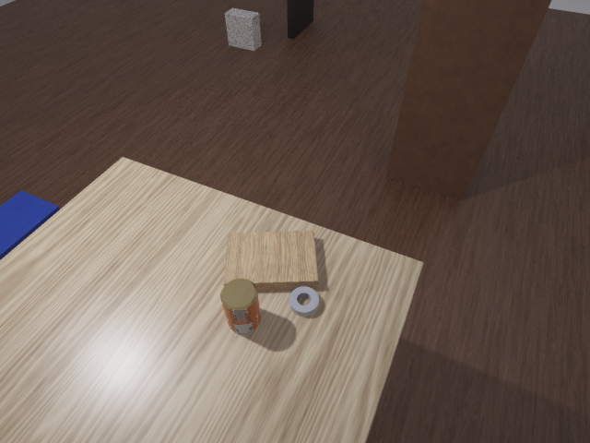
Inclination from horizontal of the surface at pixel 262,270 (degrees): 0 deg
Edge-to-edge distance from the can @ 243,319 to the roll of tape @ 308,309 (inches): 3 inches
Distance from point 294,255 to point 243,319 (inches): 8 inches
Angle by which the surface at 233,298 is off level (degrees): 0 deg
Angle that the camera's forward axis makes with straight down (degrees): 41 deg
